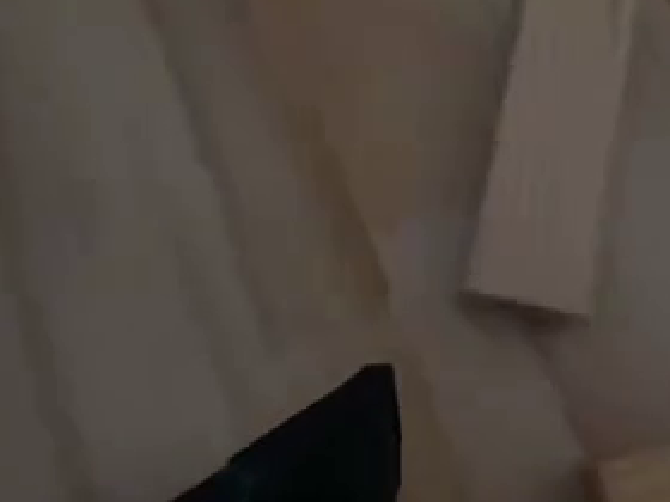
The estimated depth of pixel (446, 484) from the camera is 0.156 m.
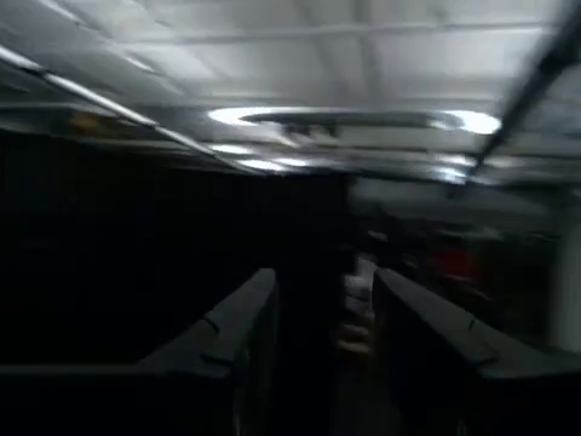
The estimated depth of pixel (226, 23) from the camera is 1.947 m.
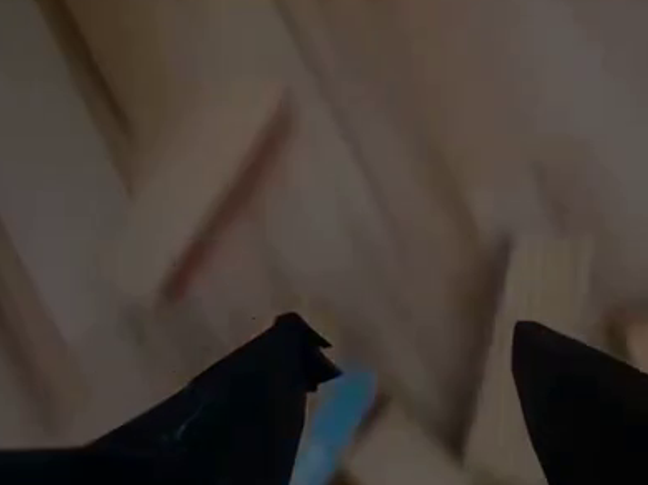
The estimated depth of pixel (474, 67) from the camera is 0.173 m.
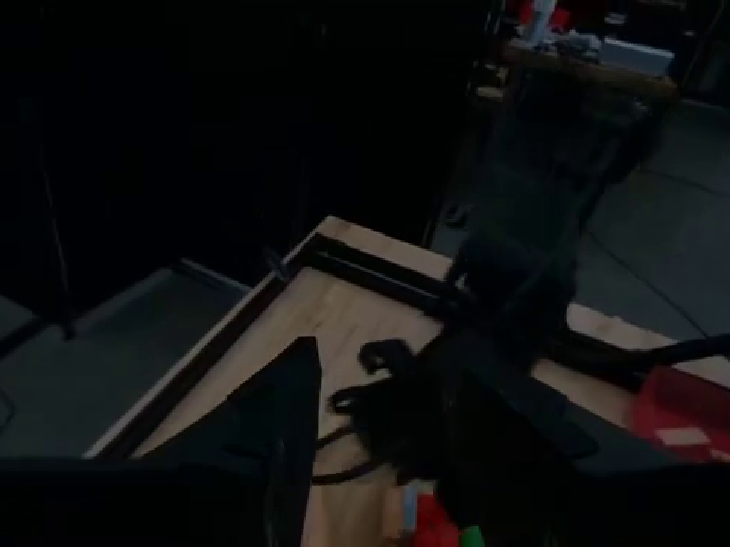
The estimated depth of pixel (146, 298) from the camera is 1.928 m.
